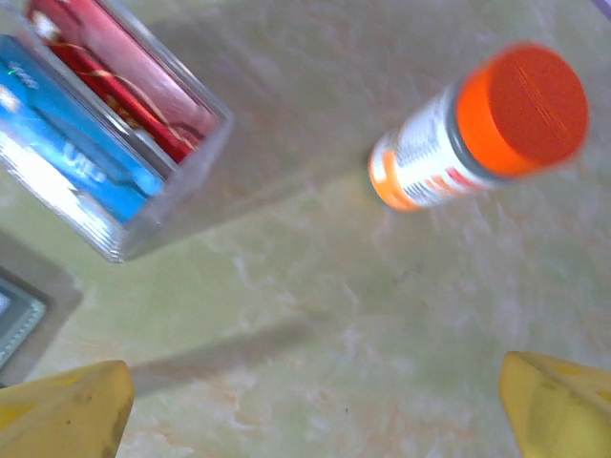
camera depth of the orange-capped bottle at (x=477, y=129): 149 mm
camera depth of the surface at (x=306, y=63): 239 mm
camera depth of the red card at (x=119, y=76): 157 mm
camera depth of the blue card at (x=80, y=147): 163 mm
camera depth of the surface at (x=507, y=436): 249 mm
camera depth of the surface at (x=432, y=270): 247 mm
